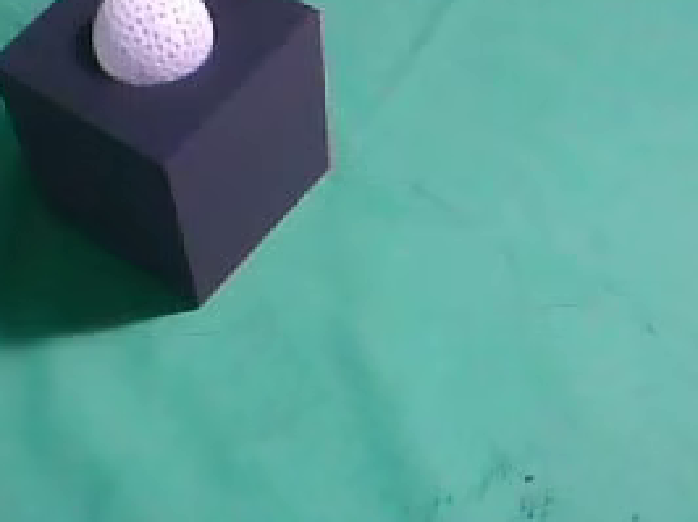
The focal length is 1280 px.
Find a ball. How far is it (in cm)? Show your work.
Position in the image: (156, 27)
Endpoints: (93, 30), (213, 30)
Apparent span = 213 − 93 = 120 px
Physical span ≈ 3.9 cm
Depth = focal length × physical span ÷ apparent span = 1280 × 3.9 ÷ 120 = 41.6 cm
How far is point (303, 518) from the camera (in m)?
0.429
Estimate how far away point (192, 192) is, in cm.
42.1
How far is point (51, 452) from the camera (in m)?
0.449
